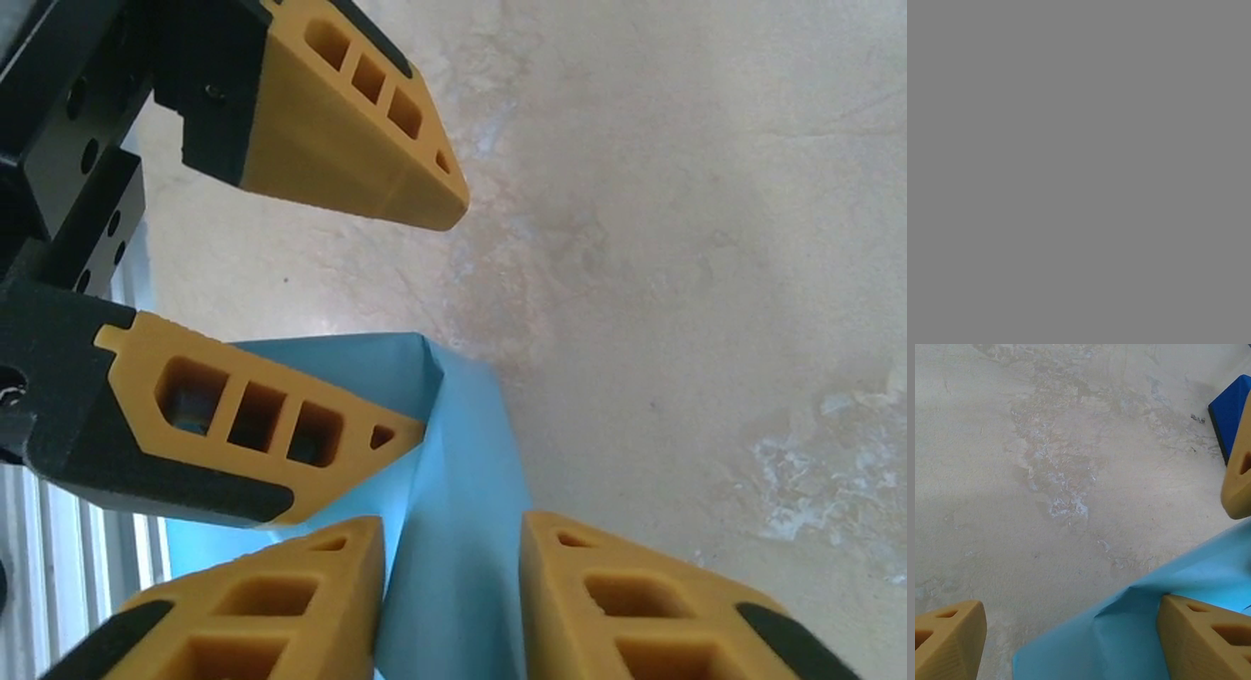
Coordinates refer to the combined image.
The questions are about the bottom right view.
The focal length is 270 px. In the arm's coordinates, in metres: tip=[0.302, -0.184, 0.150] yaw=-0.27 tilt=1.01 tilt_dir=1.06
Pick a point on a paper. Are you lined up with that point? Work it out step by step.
Paper: pixel (1116, 641)
Going straight down, the gripper lands at: (1005, 636)
Offset right in the picture ≈ 0.012 m
Offset up in the picture ≈ -0.010 m
Picture right, in the arm's axes = (cos(yaw), sin(yaw)) = (cos(-0.27), sin(-0.27)) = (0.964, -0.267)
Picture up, in the arm's axes = (-sin(yaw), cos(yaw)) = (0.267, 0.964)
Move = offset right · picture right + offset up · picture up = 0.012 · (0.964, -0.267) + (-0.010) · (0.267, 0.964) = (0.009, -0.013) m
Target = tip + move = (0.302, -0.184) + (0.009, -0.013) = (0.311, -0.197) m
Distance to move = √(0.009² + (-0.013)²) = 0.016 m
Lined up (within 0.02 m)? 0.016 < 0.02, so yes
